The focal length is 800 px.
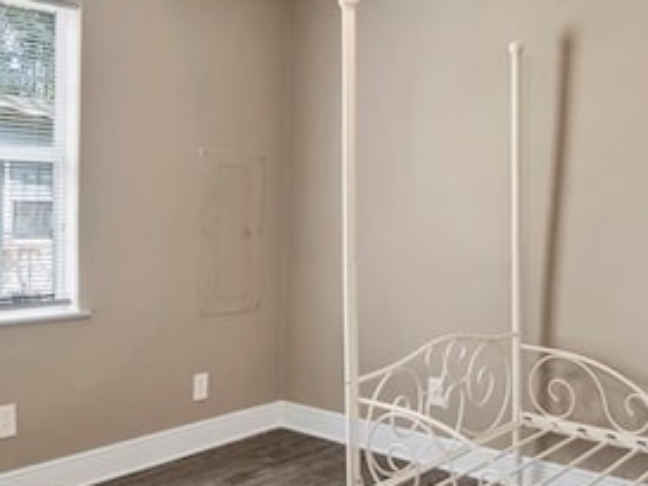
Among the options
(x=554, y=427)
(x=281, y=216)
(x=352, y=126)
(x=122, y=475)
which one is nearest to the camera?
(x=352, y=126)

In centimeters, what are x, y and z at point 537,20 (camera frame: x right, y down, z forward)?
(95, -98, 346)

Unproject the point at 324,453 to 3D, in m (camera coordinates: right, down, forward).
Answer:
(0.01, 1.08, 4.14)

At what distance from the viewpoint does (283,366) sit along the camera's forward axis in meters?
4.61

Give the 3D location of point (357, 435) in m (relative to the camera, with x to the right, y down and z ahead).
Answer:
(0.12, 0.66, 2.77)

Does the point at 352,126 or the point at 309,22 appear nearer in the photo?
the point at 352,126

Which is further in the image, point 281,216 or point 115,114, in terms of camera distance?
point 281,216

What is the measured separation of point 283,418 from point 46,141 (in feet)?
6.56

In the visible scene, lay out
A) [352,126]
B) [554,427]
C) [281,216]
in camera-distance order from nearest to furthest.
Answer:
[352,126] → [554,427] → [281,216]

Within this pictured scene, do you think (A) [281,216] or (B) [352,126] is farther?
(A) [281,216]

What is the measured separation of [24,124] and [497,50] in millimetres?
2119

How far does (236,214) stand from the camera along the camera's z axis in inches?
170

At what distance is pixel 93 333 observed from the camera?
148 inches

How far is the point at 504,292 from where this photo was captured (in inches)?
143

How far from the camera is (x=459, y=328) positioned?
3.82 meters

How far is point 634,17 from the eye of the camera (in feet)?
10.4

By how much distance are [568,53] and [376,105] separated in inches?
42.3

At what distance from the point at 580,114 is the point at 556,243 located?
22.0 inches

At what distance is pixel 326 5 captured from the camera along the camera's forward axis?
4.34 metres

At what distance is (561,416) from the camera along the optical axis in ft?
11.4

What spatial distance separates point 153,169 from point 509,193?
1.70 meters

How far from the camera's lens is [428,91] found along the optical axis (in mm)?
3875

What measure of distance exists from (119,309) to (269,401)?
3.68 feet
